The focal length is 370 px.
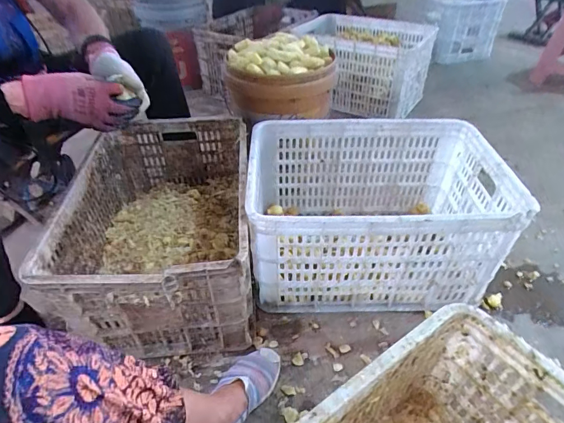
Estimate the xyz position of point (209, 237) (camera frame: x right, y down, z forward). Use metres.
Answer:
(-0.176, 0.062, 0.890)

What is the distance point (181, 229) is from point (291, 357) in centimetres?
39.5

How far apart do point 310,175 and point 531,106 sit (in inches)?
50.25

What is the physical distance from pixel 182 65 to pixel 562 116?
1636 millimetres

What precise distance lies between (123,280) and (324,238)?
33.8 cm

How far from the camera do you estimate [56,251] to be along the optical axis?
64.0 centimetres

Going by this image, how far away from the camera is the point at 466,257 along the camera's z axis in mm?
706

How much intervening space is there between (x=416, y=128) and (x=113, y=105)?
0.68 m

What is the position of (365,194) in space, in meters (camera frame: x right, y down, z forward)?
(0.235, -0.048, 1.030)

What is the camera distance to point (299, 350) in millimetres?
744

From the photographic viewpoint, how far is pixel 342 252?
692mm

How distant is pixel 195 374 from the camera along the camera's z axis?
0.71 meters

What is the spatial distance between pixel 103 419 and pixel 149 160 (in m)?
0.74

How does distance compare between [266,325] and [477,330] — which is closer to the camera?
[477,330]

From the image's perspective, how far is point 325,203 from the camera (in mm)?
1048

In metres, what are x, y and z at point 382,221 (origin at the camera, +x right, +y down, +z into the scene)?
(0.173, 0.018, 0.629)

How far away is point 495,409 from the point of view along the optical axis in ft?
1.69

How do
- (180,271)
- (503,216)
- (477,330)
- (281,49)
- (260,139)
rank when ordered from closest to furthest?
(477,330), (180,271), (503,216), (260,139), (281,49)

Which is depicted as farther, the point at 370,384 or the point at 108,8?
the point at 108,8

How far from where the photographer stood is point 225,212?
97.2 cm

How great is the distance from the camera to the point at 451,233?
65.8 cm

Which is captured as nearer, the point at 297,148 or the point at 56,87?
the point at 56,87

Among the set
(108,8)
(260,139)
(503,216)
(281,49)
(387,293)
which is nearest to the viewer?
(503,216)
